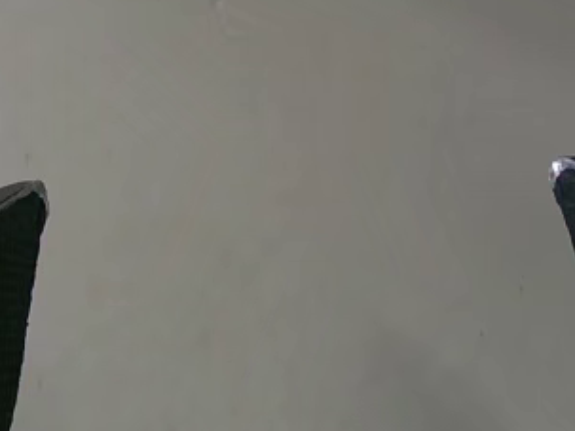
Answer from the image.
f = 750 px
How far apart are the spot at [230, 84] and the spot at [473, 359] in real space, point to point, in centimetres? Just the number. 8.6
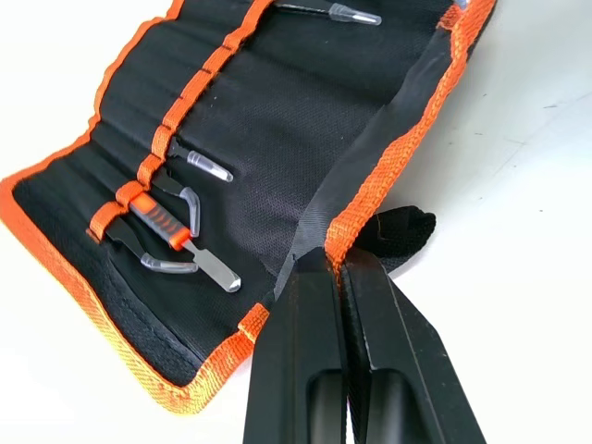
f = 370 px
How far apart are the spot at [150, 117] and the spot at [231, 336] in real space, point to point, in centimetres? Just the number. 11.4
